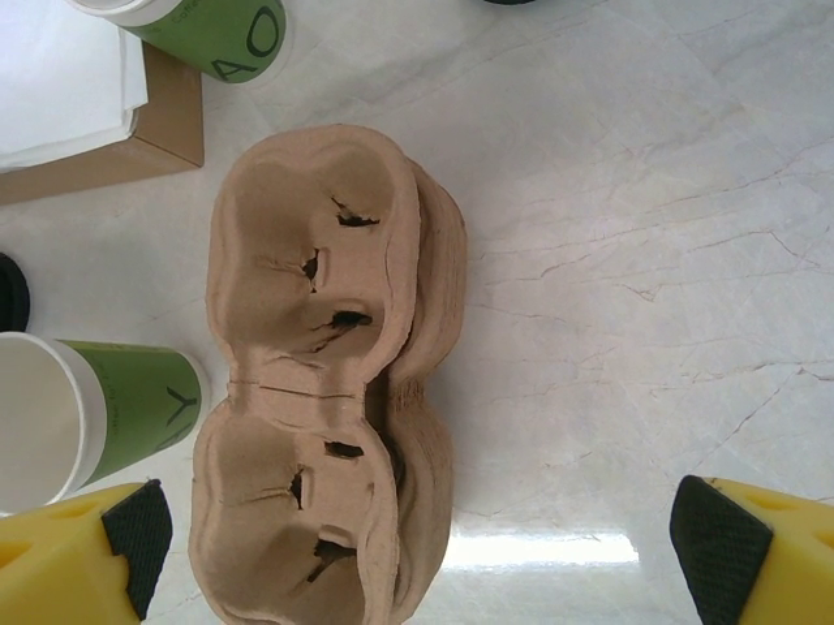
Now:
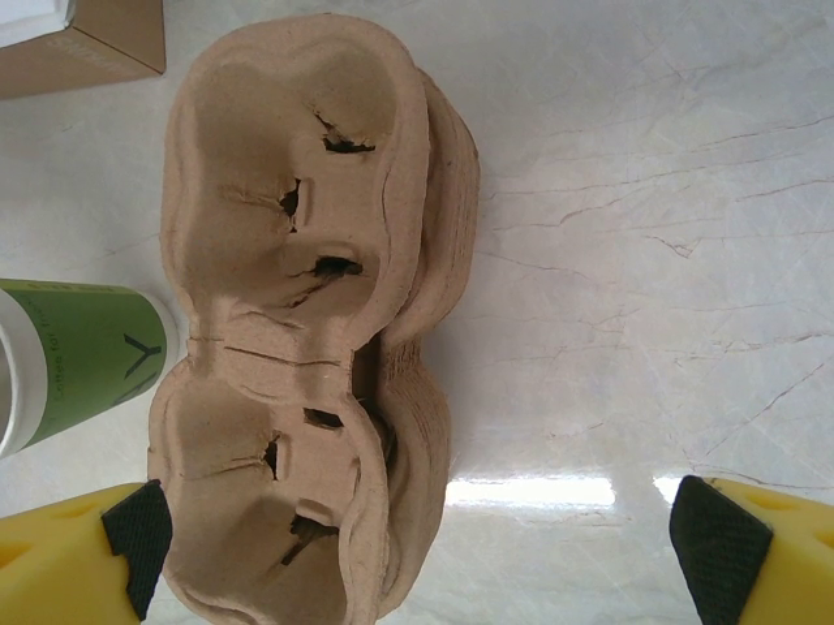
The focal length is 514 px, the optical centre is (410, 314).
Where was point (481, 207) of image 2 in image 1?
[473, 266]
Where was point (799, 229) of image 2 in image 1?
[744, 273]
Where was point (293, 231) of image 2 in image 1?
[314, 291]
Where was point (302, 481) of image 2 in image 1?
[324, 508]
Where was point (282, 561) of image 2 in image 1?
[307, 579]
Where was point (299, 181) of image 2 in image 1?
[317, 250]
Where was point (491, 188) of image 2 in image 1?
[481, 249]
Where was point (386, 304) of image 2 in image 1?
[390, 343]
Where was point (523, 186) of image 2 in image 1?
[507, 247]
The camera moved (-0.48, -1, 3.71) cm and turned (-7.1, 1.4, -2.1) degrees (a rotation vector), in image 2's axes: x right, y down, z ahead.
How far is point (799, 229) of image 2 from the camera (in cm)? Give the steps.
In image 1: (744, 273)
Lens distortion: small
With the camera's turn undone = (744, 273) rotated by (7.1, -1.4, 2.1) degrees = (734, 221)
Shift in x = 734 - 799 = -65 px
Pixels from centre = 734 - 410 = 324 px
Depth = (focal length * move right - pixels from centre * move ahead) / shift = (514 * (-0.48) - 324 * 3.71) / (-65) = (-246.72 - 1202.04) / (-65) = -1448.76 / (-65) = 22.3 cm
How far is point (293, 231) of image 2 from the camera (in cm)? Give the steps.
In image 1: (314, 291)
Lens distortion: small
With the camera's turn undone = (314, 291) rotated by (7.1, -1.4, 2.1) degrees = (302, 222)
Shift in x = 302 - 293 = 9 px, too small to triangulate
Estimated depth: about 21.3 cm
